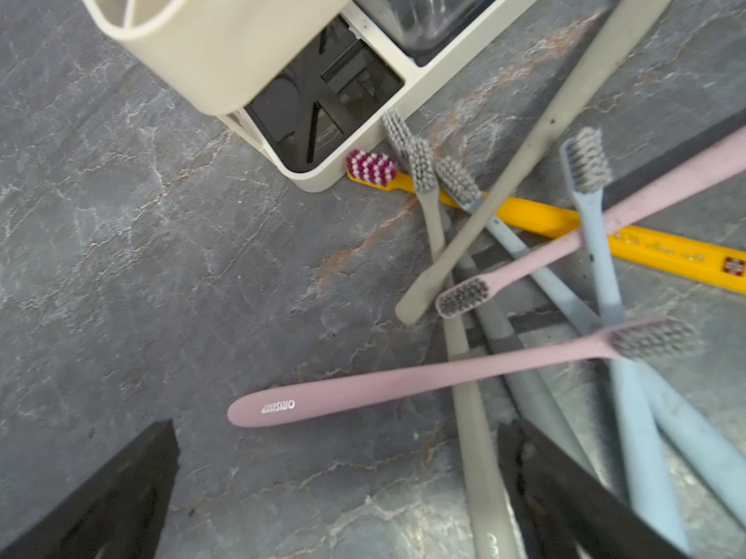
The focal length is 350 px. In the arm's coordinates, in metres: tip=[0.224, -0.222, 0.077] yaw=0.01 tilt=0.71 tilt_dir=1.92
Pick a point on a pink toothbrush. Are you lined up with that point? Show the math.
Pink toothbrush: at (647, 338)
Where the gripper would land if lowered vertically: (371, 392)
Gap right in the image ~ 0.091 m
Gap up in the image ~ 0.024 m
Image right, in the arm's axes = (cos(yaw), sin(yaw)) = (cos(0.01), sin(0.01)) = (1.000, 0.010)
Image up, in the arm's axes = (-sin(yaw), cos(yaw)) = (-0.010, 1.000)
Move = gap right * image right + gap up * image up = 0.091 * (1.000, 0.010) + 0.024 * (-0.010, 1.000) = (0.091, 0.025) m
New position = tip + move = (0.224, -0.222) + (0.091, 0.025) = (0.315, -0.197) m
Length of the move = sqrt(0.091**2 + 0.025**2) = 0.094 m
Lined up (within 0.02 m)? 0.094 >= 0.02, so no
